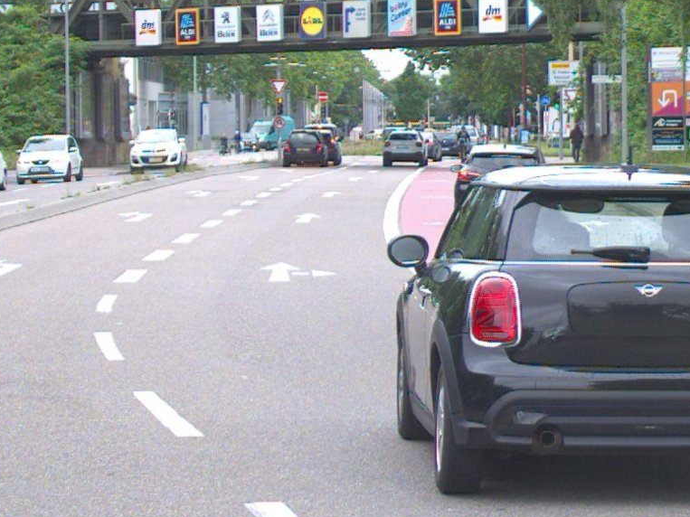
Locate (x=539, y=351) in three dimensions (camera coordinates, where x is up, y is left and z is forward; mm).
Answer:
(-367, -776, 12372)

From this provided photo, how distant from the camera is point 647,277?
12.3m

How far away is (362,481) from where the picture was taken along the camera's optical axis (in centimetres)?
1407

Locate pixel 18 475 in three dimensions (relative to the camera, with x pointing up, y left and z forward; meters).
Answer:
(-0.99, 1.50, 14.27)

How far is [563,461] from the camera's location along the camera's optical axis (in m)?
12.2

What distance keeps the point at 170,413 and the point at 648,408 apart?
19.3ft

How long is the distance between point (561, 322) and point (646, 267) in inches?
16.3

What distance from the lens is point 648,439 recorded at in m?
12.2

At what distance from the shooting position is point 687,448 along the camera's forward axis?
12227 mm

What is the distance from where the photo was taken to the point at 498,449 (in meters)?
12.4

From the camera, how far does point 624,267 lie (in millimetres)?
12469

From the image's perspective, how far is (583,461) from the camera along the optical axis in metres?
12.4

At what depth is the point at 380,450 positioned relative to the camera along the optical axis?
1551 centimetres

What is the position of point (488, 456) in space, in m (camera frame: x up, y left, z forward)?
(-0.79, -0.57, 12.35)
